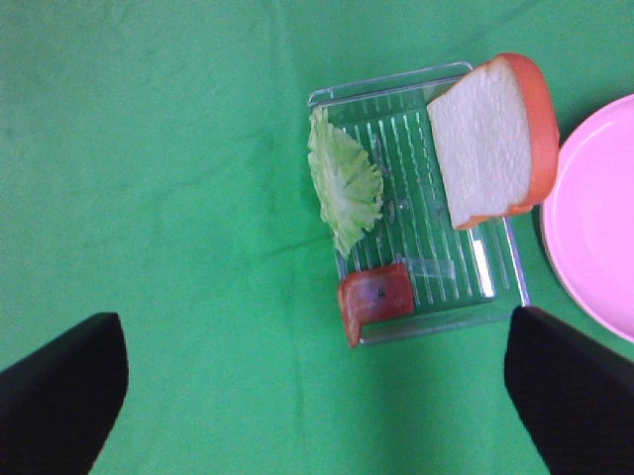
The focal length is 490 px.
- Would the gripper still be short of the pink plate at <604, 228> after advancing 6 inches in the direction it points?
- Yes.
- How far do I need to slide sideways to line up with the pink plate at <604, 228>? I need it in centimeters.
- 24.2 centimeters to the right.
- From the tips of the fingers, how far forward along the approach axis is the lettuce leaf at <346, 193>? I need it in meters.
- Around 0.285 meters.
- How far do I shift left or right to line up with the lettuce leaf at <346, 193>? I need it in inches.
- 1.2 inches to the right.
